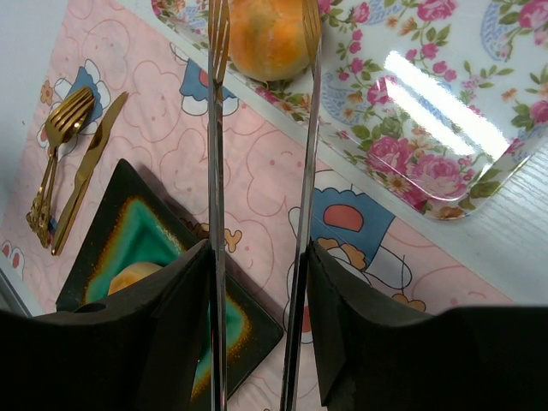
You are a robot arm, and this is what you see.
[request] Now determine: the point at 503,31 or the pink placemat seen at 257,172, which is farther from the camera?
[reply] pink placemat seen at 257,172
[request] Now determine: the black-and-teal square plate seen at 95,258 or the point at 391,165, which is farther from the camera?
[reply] black-and-teal square plate seen at 95,258
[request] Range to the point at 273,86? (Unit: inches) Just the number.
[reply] 10
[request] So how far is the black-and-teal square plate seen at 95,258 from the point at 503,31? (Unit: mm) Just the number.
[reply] 369
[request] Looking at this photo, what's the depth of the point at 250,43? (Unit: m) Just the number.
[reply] 0.21
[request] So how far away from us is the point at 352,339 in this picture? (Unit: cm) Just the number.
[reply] 6
